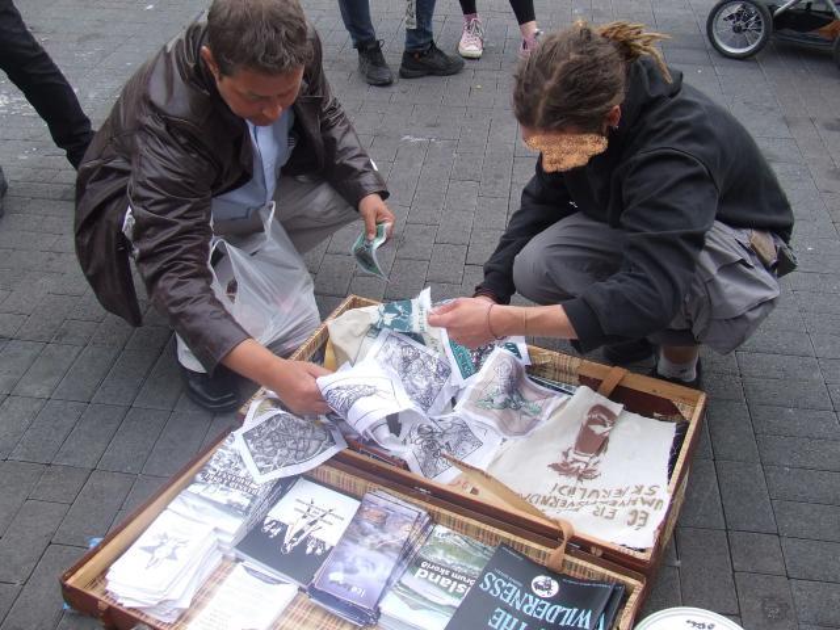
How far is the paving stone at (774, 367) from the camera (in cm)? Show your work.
Edges: (738, 365), (820, 370)
Real size ≈ 27.0 cm
Apparent size = √((820 - 738)² + (370 - 365)²) = 82 px
Focal length ≈ 780 px
Distance = focal length × real size / apparent size = 780 × 27.0 / 82 = 256.8 cm
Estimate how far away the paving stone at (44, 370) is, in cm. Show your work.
Edges: (0, 358), (75, 358)
Real size ≈ 25.2 cm
Apparent size = 75 - 0 = 75 px
Distance = focal length × real size / apparent size = 780 × 25.2 / 75 = 262.1 cm
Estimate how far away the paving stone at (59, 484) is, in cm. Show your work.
Edges: (30, 497), (88, 473)
Real size ≈ 18.0 cm
Apparent size = √((88 - 30)² + (497 - 473)²) = 63 px
Distance = focal length × real size / apparent size = 780 × 18.0 / 63 = 222.9 cm
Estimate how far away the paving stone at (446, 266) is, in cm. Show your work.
Edges: (446, 243), (446, 283)
Real size ≈ 15.6 cm
Apparent size = 283 - 243 = 40 px
Distance = focal length × real size / apparent size = 780 × 15.6 / 40 = 304.2 cm
